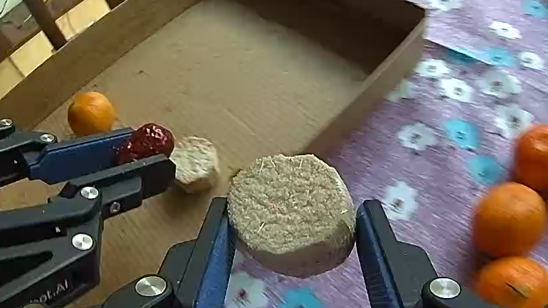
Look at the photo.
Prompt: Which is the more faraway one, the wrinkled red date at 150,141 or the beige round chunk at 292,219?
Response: The wrinkled red date

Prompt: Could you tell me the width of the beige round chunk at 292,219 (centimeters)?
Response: 3.4 centimeters

